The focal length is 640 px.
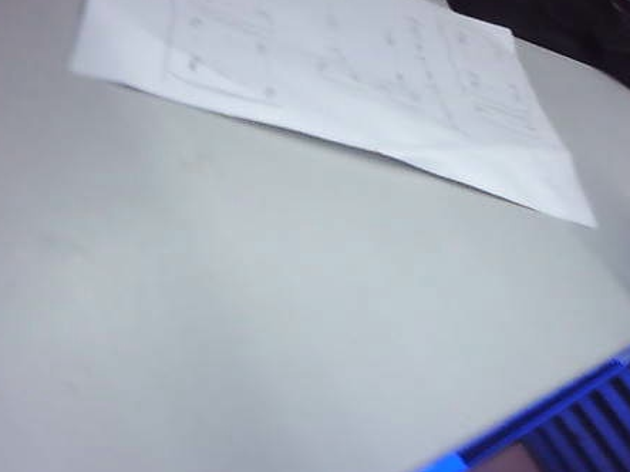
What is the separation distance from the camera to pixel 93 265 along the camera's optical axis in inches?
8.35

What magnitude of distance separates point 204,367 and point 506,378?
127 mm

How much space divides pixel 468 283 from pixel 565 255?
3.18 inches

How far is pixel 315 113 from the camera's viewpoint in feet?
1.057

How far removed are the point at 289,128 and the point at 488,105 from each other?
16.7cm

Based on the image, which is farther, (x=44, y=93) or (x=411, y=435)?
(x=44, y=93)

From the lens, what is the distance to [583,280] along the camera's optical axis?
0.330 m

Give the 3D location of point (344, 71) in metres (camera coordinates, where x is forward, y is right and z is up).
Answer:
(0.362, 0.017, 0.092)

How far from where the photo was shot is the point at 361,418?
0.713 ft

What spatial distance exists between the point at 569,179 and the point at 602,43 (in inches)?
8.41

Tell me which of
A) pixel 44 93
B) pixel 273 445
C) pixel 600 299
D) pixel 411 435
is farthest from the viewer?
pixel 600 299

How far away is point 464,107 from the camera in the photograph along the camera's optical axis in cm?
39.6

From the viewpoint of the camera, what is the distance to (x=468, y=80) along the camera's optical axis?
0.427 metres

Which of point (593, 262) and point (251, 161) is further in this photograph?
point (593, 262)

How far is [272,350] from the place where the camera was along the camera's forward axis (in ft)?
0.722

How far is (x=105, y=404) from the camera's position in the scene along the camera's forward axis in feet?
0.605

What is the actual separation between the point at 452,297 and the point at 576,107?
264mm

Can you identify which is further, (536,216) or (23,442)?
(536,216)

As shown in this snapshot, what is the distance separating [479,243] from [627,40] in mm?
339

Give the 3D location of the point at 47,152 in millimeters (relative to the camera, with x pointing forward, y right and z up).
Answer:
(235, -95, 30)

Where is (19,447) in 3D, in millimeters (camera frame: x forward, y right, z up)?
(168, -76, -54)

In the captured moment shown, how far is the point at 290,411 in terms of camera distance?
0.207 metres

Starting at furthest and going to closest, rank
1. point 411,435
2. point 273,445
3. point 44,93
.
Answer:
point 44,93, point 411,435, point 273,445
